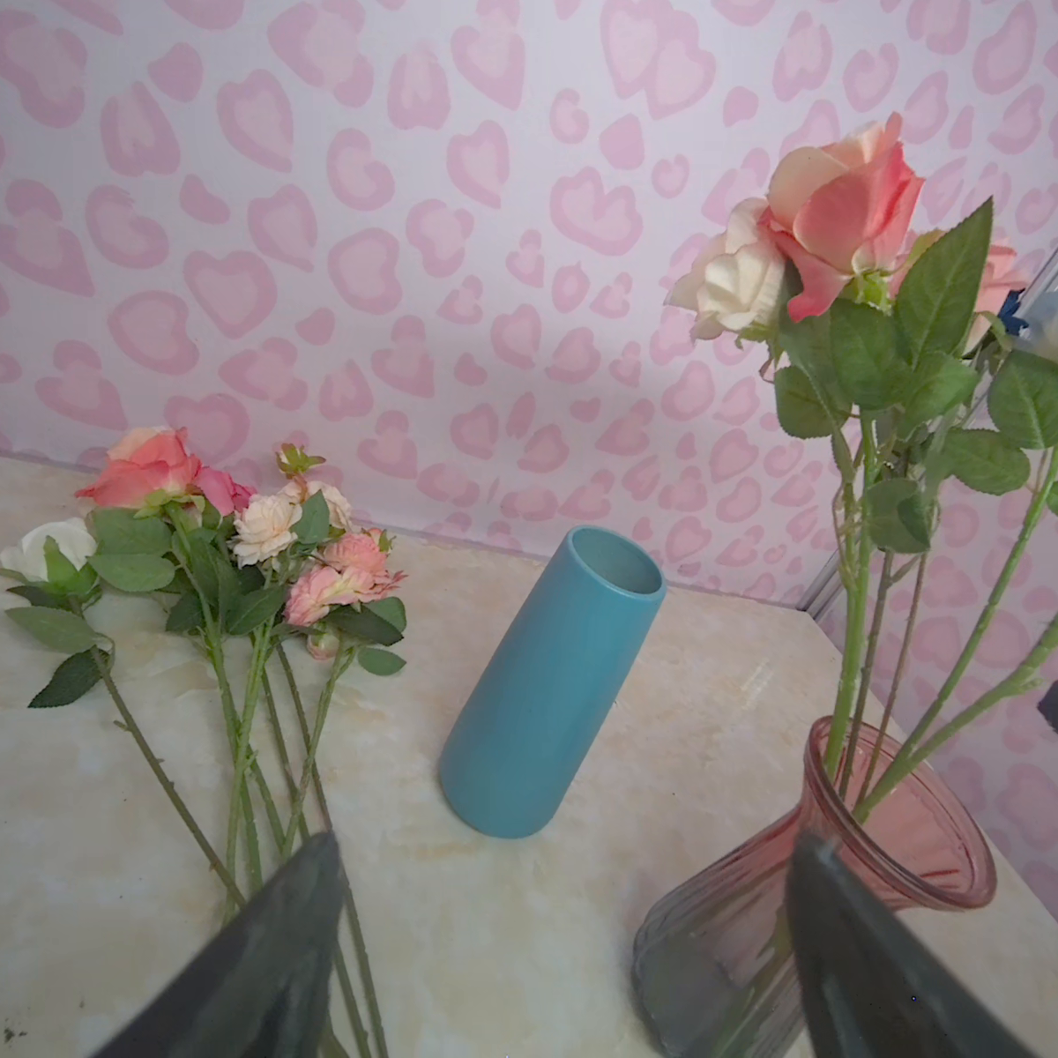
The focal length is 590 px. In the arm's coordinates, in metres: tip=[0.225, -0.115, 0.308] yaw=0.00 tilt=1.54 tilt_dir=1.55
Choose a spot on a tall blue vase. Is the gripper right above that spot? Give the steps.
Tall blue vase: at (531, 718)
Going straight down, the gripper lands: below the picture
Gap right in the picture ~ 0.067 m
Gap up in the picture ~ 0.222 m
Picture right, in the arm's axes = (cos(yaw), sin(yaw)) = (cos(0.00), sin(0.00)) = (1.000, 0.000)
Picture up, in the arm's axes = (-sin(yaw), cos(yaw)) = (0.000, 1.000)
Move = gap right * picture right + gap up * picture up = 0.067 * (1.000, 0.000) + 0.222 * (0.000, 1.000) = (0.067, 0.222) m
Goal = tip + move = (0.225, -0.115) + (0.067, 0.222) = (0.292, 0.107) m
Distance to move = sqrt(0.067**2 + 0.222**2) = 0.232 m
Lined up (within 0.02 m)? 0.232 >= 0.02, so no
